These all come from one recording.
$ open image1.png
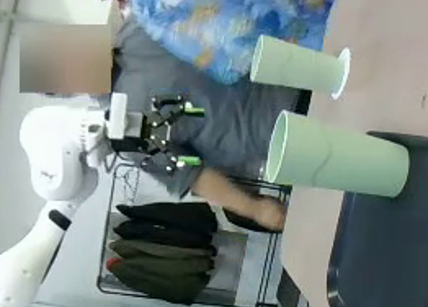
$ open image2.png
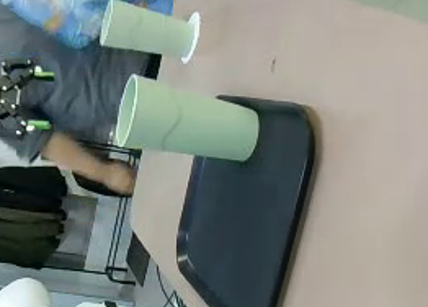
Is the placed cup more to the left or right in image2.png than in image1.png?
Left.
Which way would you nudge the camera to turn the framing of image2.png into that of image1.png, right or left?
Left.
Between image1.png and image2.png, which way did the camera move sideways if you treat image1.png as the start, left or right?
Right.
